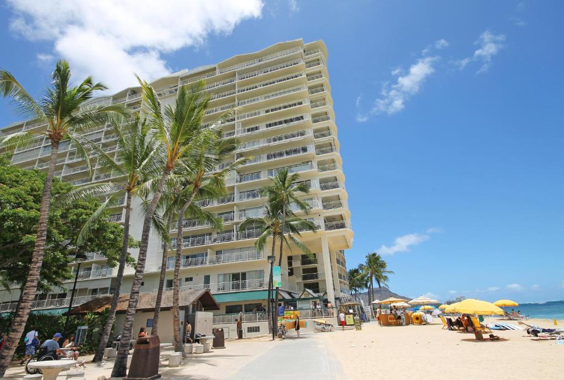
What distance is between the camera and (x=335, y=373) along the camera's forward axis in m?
8.44

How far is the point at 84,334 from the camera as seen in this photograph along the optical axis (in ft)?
63.4

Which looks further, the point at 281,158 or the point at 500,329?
the point at 281,158

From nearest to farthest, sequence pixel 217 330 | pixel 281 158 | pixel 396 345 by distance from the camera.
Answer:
pixel 396 345, pixel 217 330, pixel 281 158

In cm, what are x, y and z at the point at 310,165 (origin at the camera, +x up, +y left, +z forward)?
(275, -322, 3434)

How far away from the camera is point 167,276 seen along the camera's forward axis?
1342 inches

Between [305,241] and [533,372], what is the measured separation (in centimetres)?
2611

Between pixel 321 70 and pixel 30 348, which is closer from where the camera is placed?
pixel 30 348

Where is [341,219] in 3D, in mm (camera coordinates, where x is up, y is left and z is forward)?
(-3332, -6758, 34531)

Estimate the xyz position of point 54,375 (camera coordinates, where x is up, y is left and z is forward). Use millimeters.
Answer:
(-4527, 5541, 7379)

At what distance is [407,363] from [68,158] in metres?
53.9

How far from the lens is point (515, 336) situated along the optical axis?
16.6 m

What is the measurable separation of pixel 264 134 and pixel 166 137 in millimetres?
27854

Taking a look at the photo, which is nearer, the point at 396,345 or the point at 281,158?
the point at 396,345

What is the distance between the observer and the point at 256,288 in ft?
98.3

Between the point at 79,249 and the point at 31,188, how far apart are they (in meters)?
4.79

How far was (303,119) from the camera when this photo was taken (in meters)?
37.2

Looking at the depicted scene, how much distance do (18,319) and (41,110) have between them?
293 inches

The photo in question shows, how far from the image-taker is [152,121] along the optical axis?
464 inches

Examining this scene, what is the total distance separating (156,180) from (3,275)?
14.6 m

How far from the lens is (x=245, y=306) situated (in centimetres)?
3097

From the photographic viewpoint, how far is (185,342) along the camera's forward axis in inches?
666

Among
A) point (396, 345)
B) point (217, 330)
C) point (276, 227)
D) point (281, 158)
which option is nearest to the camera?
point (396, 345)
